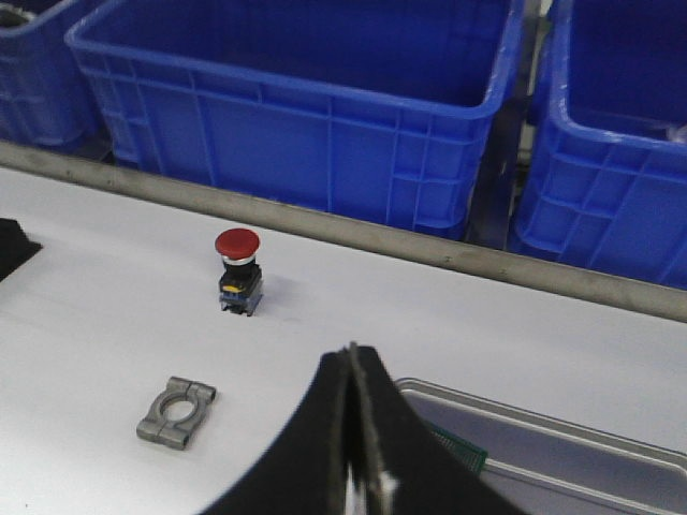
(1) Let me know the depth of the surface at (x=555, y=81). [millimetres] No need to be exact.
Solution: 475 mm
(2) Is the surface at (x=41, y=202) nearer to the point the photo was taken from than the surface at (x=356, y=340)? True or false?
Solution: false
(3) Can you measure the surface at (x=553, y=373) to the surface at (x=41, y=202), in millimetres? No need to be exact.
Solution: 576 mm
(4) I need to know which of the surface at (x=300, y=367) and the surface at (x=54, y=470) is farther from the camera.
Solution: the surface at (x=300, y=367)
